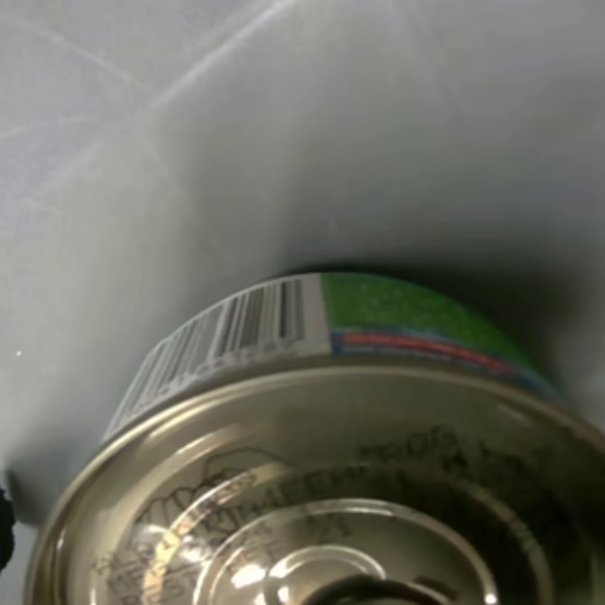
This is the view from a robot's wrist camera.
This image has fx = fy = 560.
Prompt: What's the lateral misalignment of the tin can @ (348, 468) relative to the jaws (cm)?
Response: Right by 0.9cm.

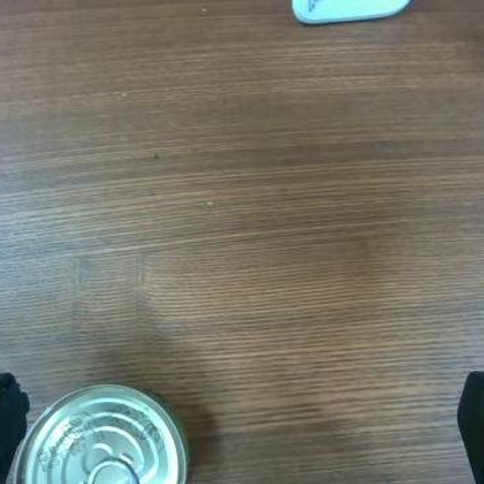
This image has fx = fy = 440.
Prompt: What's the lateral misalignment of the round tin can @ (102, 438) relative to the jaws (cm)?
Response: Left by 6.3cm.

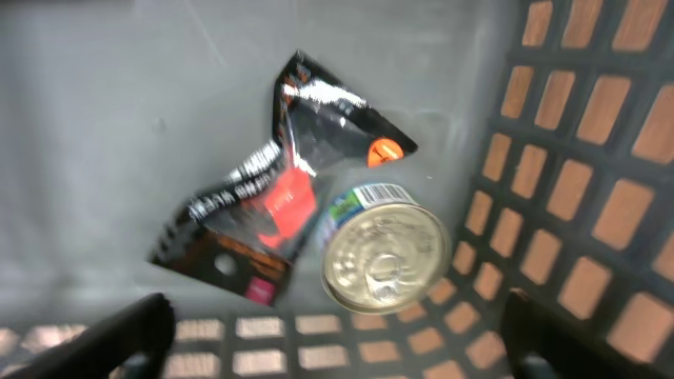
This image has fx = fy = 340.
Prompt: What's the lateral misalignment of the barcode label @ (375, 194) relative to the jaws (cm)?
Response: Right by 2.2cm.

